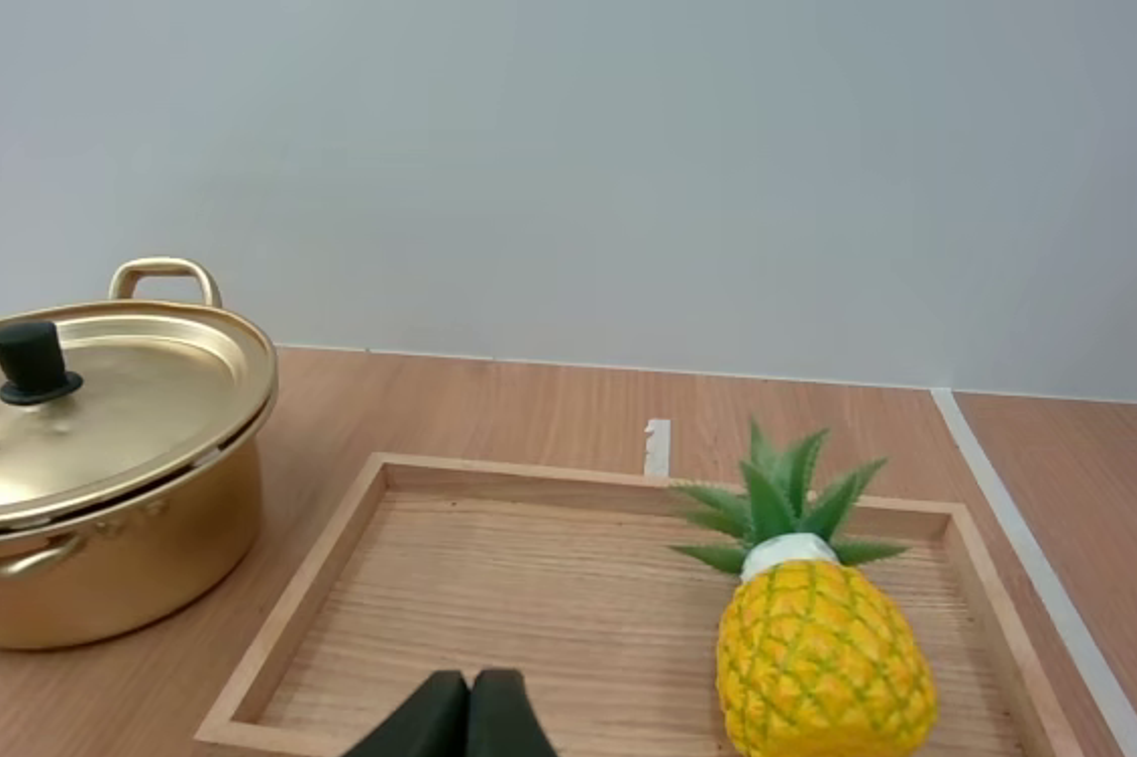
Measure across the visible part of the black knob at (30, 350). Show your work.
True span ≈ 2.9 cm
Opposite edges: (24, 322), (43, 400)
Span in the image = sqrt((43 - 24)^2 + (400 - 322)^2) = 80 px
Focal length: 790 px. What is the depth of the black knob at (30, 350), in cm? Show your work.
Distance = focal length * true span / span in the image = 790 * 2.9 / 80 = 28.6 cm
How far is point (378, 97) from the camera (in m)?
0.405
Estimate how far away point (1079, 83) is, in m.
0.360
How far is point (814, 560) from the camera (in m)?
0.245
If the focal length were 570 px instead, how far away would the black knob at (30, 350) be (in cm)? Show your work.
Distance = focal length * true span / span in the image = 570 * 2.9 / 80 = 20.7 cm
